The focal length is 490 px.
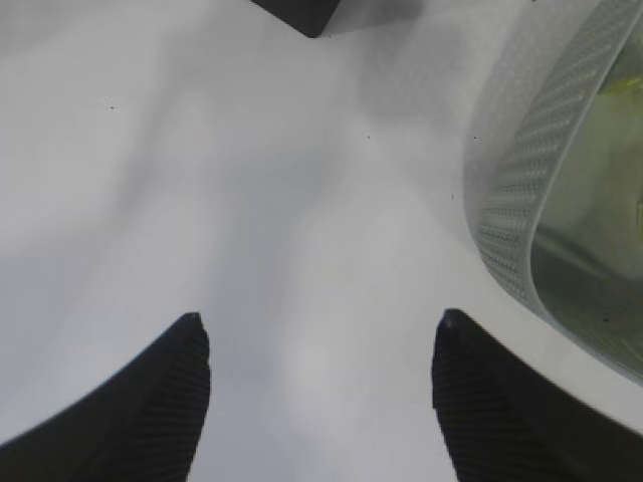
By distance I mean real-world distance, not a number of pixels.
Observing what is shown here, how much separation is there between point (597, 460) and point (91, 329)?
26.8 centimetres

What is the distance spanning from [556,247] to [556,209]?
0.02 metres

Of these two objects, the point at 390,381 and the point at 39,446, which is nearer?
the point at 39,446

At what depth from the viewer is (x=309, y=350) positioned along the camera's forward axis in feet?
0.93

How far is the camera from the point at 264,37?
0.27m

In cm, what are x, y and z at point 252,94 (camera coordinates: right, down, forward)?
(-3.9, -7.0, 27.4)

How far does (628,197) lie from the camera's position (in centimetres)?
28.6

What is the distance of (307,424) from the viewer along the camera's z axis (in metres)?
0.28

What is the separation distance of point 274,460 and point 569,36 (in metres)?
0.29

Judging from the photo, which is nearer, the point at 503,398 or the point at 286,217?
the point at 503,398

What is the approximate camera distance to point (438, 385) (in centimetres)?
11.5

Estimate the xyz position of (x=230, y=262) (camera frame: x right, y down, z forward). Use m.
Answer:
(-0.052, 0.023, 0.277)

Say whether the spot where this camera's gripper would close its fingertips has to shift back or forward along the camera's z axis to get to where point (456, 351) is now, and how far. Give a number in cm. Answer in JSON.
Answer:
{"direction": "back", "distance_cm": 2.0}

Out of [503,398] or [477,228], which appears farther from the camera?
[477,228]

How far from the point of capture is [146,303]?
0.28 meters

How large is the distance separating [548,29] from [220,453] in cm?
30.4

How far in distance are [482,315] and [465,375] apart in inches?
7.97

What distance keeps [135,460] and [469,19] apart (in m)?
0.28

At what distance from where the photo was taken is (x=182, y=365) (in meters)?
0.10

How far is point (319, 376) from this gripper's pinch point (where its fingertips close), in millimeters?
174

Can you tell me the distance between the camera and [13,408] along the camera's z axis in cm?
27.3

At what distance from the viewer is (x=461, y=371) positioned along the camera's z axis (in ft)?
0.32

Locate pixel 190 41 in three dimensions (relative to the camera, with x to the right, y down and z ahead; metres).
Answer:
(-0.073, -0.098, 0.271)

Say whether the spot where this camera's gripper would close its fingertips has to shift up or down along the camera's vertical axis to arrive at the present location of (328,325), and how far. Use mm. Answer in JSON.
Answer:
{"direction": "down", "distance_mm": 34}

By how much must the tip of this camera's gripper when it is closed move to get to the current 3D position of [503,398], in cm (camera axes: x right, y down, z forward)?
(3.0, 0.3, -4.1)
